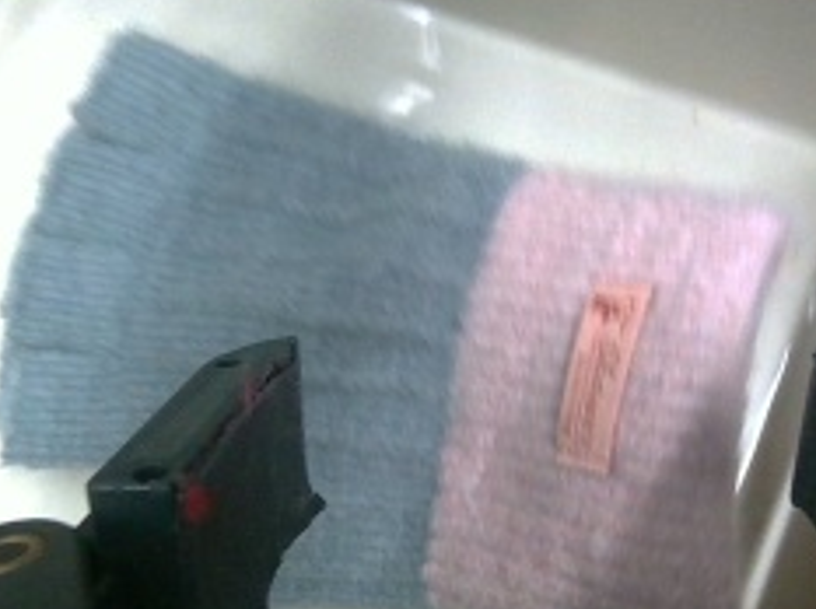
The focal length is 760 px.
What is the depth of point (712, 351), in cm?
13.0
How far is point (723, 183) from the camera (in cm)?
17.4
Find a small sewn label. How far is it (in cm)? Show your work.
Pixel: (614, 313)
Edges: (578, 467), (620, 286)
Apparent span = √((620 - 578)² + (467 - 286)²) = 186 px
Real span ≈ 3.3 cm
Distance = focal length · real span / apparent span = 760 · 3.3 / 186 = 13.5 cm
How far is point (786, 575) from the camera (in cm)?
16.0
